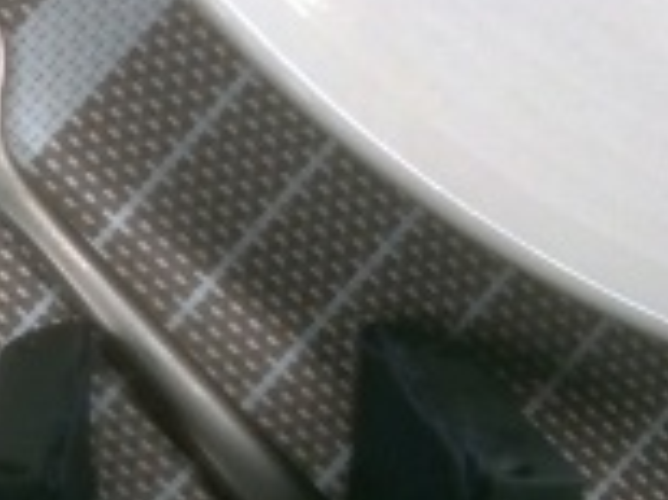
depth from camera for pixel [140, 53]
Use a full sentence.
The z-distance from the camera to pixel [140, 53] is 10.7 cm.

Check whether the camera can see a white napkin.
No

